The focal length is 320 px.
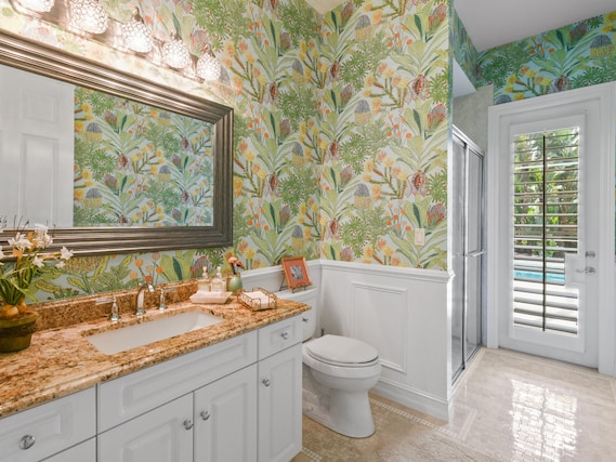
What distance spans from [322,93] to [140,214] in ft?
5.98

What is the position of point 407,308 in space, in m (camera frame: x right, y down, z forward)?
(0.71, 0.55, 2.26)

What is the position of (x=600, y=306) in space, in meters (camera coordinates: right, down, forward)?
(2.49, 0.65, 2.73)

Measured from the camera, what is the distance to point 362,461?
5.61 ft

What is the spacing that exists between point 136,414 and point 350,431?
4.45 feet

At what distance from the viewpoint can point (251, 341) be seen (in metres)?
1.40

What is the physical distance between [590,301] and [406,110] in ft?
7.80

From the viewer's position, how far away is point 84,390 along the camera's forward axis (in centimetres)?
89

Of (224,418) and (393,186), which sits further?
(393,186)

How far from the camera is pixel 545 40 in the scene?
2.97 meters

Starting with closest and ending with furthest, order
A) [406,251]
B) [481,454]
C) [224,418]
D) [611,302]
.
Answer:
[224,418]
[481,454]
[406,251]
[611,302]

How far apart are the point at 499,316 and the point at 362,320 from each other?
170 centimetres

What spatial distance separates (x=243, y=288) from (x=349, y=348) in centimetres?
78

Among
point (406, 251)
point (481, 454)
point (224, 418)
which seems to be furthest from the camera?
point (406, 251)

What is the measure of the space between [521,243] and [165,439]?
10.8 ft

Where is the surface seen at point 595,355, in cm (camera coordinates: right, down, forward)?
(251, 109, 280)

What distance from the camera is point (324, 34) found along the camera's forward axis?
2.68 metres

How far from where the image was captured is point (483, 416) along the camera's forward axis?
212cm

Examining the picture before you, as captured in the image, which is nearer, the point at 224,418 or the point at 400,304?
the point at 224,418

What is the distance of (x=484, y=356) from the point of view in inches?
121

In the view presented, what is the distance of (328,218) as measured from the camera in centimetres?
267

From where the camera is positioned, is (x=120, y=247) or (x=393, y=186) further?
(x=393, y=186)

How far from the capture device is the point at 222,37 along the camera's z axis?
1.89 metres
